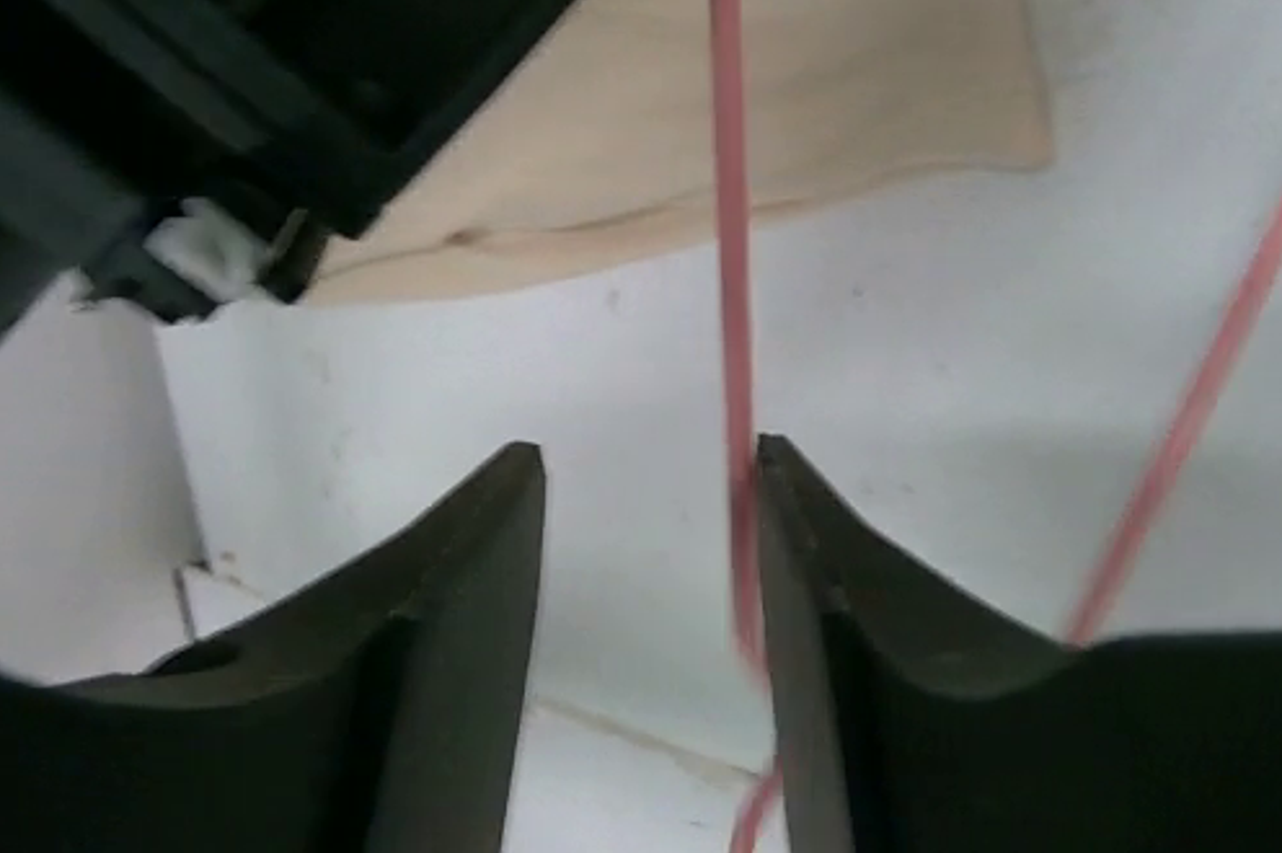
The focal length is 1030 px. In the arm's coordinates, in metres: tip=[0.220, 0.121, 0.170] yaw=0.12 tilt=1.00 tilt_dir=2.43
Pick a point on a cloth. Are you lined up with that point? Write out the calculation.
Cloth: pixel (890, 29)
Spot straight below the gripper: (1104, 320)
Offset right in the image ≈ -0.061 m
Offset up in the image ≈ 0.073 m
Image right, in the arm's axes = (cos(yaw), sin(yaw)) = (cos(0.12), sin(0.12)) = (0.993, 0.120)
Image up, in the arm's axes = (-sin(yaw), cos(yaw)) = (-0.120, 0.993)
Move = offset right × image right + offset up × image up = -0.061 × (0.993, 0.120) + 0.073 × (-0.120, 0.993) = (-0.069, 0.065) m
New position = tip + move = (0.220, 0.121) + (-0.069, 0.065) = (0.151, 0.186) m
Distance to move = √((-0.069)² + 0.065²) = 0.095 m
Lined up (within 0.02 m)? 0.095 ≥ 0.02, so no
